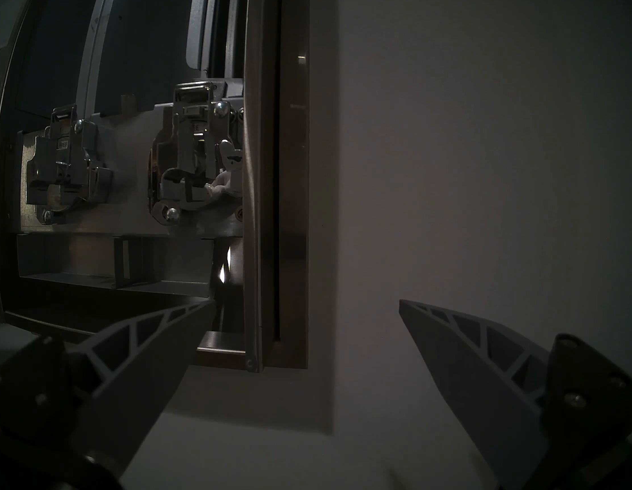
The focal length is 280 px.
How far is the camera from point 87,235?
20.5 centimetres

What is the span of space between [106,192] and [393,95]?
24.5 centimetres

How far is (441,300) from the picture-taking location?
0.23m

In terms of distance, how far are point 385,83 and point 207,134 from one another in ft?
0.49

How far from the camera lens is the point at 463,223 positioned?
22.3 cm

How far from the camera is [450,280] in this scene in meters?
0.23

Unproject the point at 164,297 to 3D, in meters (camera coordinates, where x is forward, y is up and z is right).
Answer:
(0.197, -0.040, -0.113)

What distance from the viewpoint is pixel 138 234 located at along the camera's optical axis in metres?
0.20

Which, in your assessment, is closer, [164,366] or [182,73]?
[164,366]

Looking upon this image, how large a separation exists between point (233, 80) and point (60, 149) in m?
0.15

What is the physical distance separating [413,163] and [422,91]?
0.06 m

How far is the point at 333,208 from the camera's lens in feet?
0.74

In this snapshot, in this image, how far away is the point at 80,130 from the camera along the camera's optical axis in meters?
0.18

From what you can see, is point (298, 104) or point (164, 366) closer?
point (164, 366)

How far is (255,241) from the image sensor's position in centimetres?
17.4

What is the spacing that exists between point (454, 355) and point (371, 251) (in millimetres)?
154

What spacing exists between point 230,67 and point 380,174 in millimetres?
146

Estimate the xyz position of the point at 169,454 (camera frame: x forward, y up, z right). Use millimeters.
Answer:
(262, -232, -159)

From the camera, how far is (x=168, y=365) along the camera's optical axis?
0.08 m

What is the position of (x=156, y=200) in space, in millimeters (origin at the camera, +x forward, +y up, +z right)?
(185, 31, -114)
